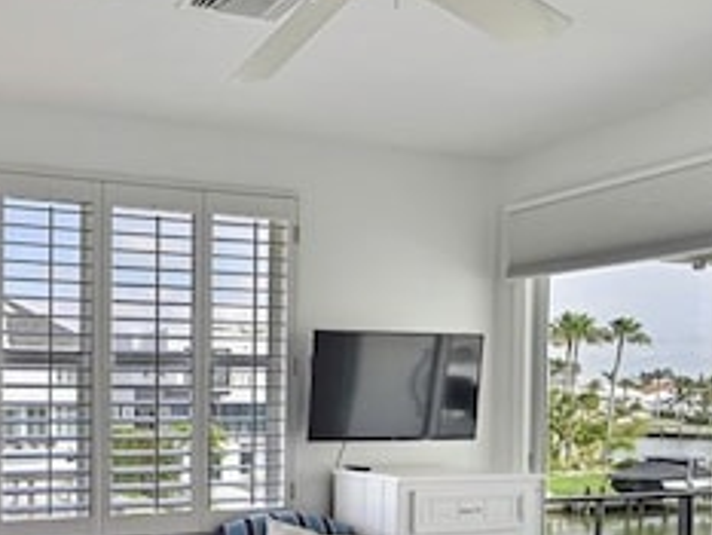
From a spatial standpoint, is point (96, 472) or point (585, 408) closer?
point (96, 472)

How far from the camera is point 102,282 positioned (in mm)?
3582

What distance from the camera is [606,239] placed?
428cm

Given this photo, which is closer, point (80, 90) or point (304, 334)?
point (80, 90)

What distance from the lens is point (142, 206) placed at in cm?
374

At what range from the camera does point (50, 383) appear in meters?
3.41

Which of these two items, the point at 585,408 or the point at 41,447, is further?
the point at 585,408

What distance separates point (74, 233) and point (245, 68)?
1.42 m

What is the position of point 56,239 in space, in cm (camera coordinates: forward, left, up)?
(350, 118, 12)

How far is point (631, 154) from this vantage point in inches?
166

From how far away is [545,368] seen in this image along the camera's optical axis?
15.4 feet

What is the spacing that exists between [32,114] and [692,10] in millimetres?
2228

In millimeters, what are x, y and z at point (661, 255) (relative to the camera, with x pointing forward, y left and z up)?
(4044, -1138, 11)

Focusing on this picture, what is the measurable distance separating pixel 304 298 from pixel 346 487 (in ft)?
2.84

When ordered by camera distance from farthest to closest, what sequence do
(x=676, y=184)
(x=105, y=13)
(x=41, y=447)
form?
(x=676, y=184), (x=41, y=447), (x=105, y=13)

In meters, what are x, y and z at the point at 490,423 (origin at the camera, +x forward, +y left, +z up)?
(4.70, -0.62, -0.78)

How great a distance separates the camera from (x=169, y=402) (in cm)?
371

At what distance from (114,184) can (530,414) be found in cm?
232

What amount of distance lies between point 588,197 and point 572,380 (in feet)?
2.77

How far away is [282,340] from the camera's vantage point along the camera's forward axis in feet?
13.3

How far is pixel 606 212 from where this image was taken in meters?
4.28

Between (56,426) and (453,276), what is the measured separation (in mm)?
2102

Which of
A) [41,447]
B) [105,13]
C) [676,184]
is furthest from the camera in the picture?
[676,184]
